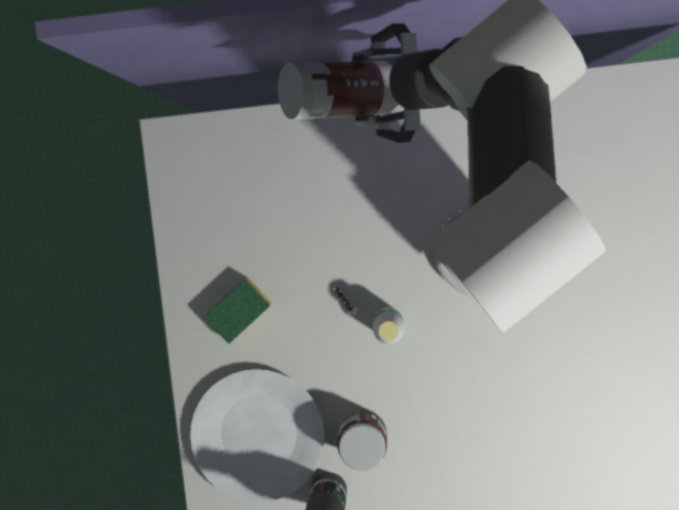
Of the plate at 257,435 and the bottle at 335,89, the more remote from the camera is the plate.
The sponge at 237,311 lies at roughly 1.60 metres from the camera.
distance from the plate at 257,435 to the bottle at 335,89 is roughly 0.63 metres
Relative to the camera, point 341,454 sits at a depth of 1.54 metres.
